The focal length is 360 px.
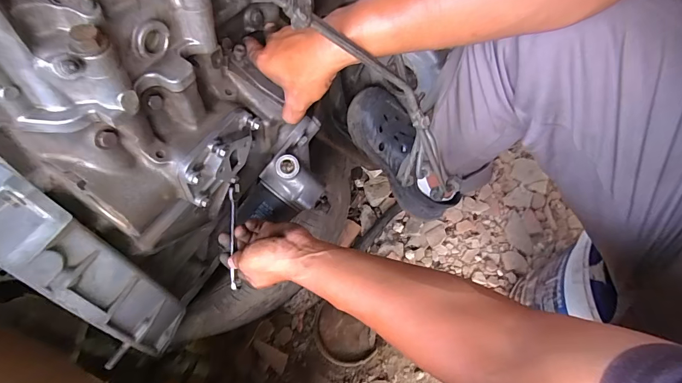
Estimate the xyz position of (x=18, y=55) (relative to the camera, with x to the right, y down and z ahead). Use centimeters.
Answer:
(-22.9, -9.7, 25.5)

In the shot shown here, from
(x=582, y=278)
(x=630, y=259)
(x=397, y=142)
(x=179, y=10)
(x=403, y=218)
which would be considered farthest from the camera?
(x=403, y=218)

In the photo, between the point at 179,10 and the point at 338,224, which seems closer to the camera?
the point at 179,10

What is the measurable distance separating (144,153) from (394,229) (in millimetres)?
580

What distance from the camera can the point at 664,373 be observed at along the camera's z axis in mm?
181

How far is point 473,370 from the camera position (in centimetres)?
27.6

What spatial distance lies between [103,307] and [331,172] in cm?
43.6

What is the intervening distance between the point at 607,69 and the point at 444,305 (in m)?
0.232

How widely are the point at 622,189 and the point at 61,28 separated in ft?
1.628

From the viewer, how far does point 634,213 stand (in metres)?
0.347

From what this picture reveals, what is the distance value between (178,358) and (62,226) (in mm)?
434

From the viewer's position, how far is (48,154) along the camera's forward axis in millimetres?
323

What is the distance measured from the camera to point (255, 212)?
51.0 cm

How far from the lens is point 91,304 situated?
14.85 inches

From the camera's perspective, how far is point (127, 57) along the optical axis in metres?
0.308

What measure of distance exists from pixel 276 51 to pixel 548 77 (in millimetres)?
248

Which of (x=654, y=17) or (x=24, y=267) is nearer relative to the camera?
(x=654, y=17)

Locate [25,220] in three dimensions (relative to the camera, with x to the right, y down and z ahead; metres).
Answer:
(-0.311, 0.029, 0.354)

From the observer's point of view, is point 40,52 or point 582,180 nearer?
point 40,52

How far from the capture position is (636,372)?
0.188 metres

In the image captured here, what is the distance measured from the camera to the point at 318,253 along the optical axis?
15.11 inches

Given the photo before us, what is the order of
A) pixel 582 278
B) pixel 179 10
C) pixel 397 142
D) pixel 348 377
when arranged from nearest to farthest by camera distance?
pixel 179 10 < pixel 582 278 < pixel 397 142 < pixel 348 377

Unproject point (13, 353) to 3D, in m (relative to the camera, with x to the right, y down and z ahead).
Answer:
(-0.458, 0.227, 0.502)
